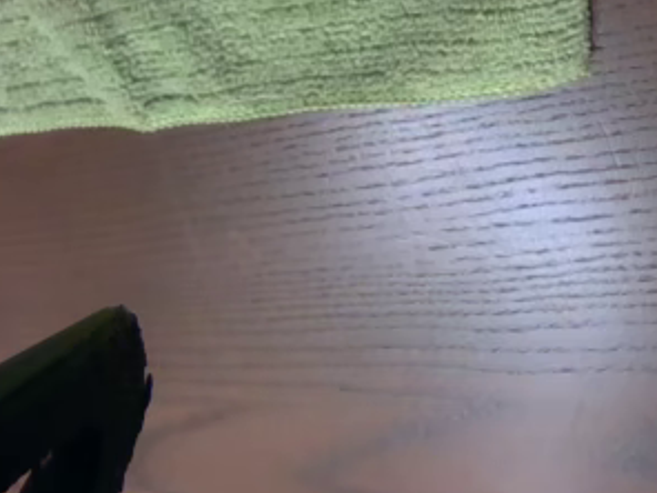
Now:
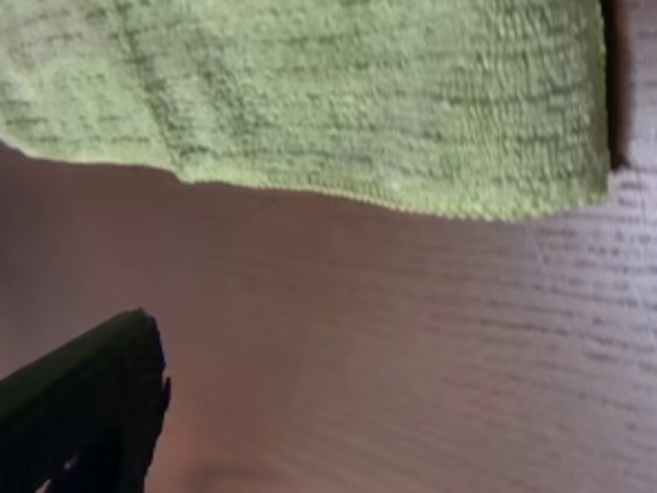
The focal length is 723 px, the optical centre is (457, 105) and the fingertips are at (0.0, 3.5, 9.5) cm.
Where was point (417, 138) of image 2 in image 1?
[448, 44]
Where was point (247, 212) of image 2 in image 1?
[199, 156]
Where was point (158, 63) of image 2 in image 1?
[119, 19]
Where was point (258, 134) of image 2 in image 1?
[241, 71]
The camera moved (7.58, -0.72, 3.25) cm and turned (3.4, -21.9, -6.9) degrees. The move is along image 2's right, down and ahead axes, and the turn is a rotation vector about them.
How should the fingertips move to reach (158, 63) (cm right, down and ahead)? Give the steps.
Same point in image 1: (119, 19)
Lens distortion: small
Corrected for the turn = (119, 19) rotated by (-3.4, 21.9, 6.9) degrees = (426, 48)
Shift in x = 426 - 158 = 268 px
Pixels from centre = 426 - 457 = -31 px
Depth = (focal length * move right - pixels from centre * move ahead) / shift = (723 * 7.58 - (-31) * 3.25) / 268 = (5480.34 - (-100.75)) / 268 = 5581.09 / 268 = 20.8 cm
Right of the camera = (x - centre x) * depth / focal length = (158 - 457) * 20.8 / 723 = -8.6 cm
Down from the camera = (y - centre y) * depth / focal length = (63 - 105) * 20.8 / 723 = -1.2 cm
From the fingertips = (right, down, depth) - fingertips = (-8.6, -1.2, 20.8) - (0.0, 3.5, 9.5) = (-8.6, -4.7, 11.3) cm
Would closing now pinch that exact spot? no
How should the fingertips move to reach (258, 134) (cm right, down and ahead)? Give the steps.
Same point in image 1: (241, 71)
Lens distortion: small
Corrected for the turn = (241, 71) rotated by (-3.4, 21.9, 6.9) degrees = (526, 107)
Shift in x = 526 - 258 = 268 px
Pixels from centre = 526 - 457 = 69 px
Depth = (focal length * move right - pixels from centre * move ahead) / shift = (723 * 7.58 - 69 * 3.25) / 268 = (5480.34 - 224.25) / 268 = 5256.09 / 268 = 19.6 cm
Right of the camera = (x - centre x) * depth / focal length = (258 - 457) * 19.6 / 723 = -5.4 cm
Down from the camera = (y - centre y) * depth / focal length = (134 - 105) * 19.6 / 723 = 0.8 cm
From the fingertips = (right, down, depth) - fingertips = (-5.4, 0.8, 19.6) - (0.0, 3.5, 9.5) = (-5.4, -2.7, 10.1) cm
Would closing now pinch that exact spot? no
